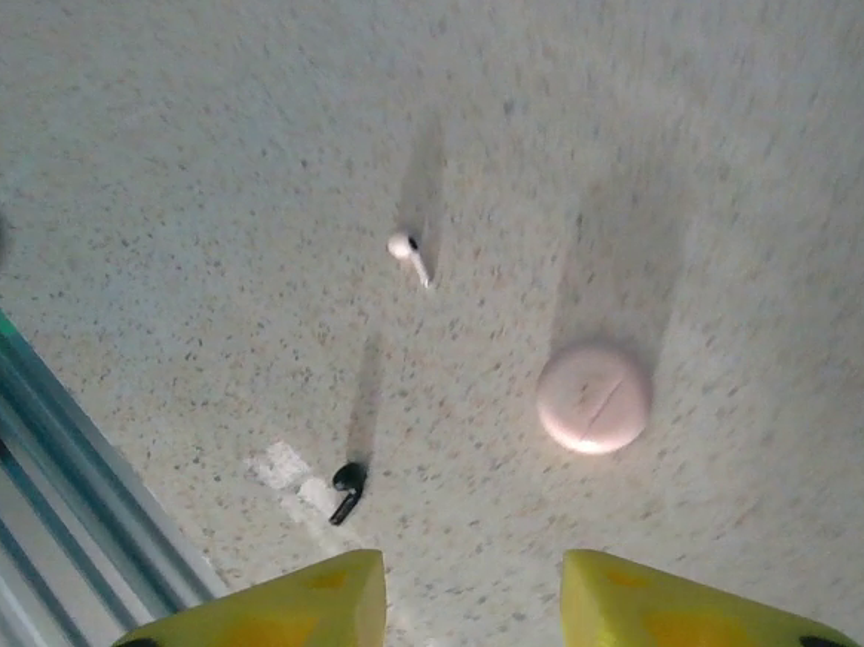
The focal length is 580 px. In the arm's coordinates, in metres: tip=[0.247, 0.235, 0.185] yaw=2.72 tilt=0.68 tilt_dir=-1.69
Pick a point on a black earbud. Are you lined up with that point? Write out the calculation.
Black earbud: at (351, 475)
Going straight down, the gripper lands at: (561, 507)
Error right in the image: about -0.098 m
Error up in the image: about 0.014 m
Image right, in the arm's axes = (cos(yaw), sin(yaw)) = (cos(2.72), sin(2.72)) = (-0.912, 0.409)
Image up, in the arm's axes = (-sin(yaw), cos(yaw)) = (-0.409, -0.912)
Move = error right * image right + error up * image up = -0.098 * (-0.912, 0.409) + 0.014 * (-0.409, -0.912) = (0.084, -0.053) m
Target = tip + move = (0.247, 0.235) + (0.084, -0.053) = (0.331, 0.182) m
Length of the move = sqrt(0.084^2 + (-0.053)^2) = 0.099 m
Lined up (within 0.02 m)? 0.099 >= 0.02, so no
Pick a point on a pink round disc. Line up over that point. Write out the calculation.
Pink round disc: at (591, 386)
Going straight down, the gripper lands at: (561, 507)
Error right in the image: about 0.016 m
Error up in the image: about 0.051 m
Image right, in the arm's axes = (cos(yaw), sin(yaw)) = (cos(2.72), sin(2.72)) = (-0.912, 0.409)
Image up, in the arm's axes = (-sin(yaw), cos(yaw)) = (-0.409, -0.912)
Move = error right * image right + error up * image up = 0.016 * (-0.912, 0.409) + 0.051 * (-0.409, -0.912) = (-0.035, -0.040) m
Target = tip + move = (0.247, 0.235) + (-0.035, -0.040) = (0.212, 0.195) m
Length of the move = sqrt((-0.035)^2 + (-0.040)^2) = 0.053 m
Lined up before moving (within 0.02 m)? 0.053 >= 0.02, so no
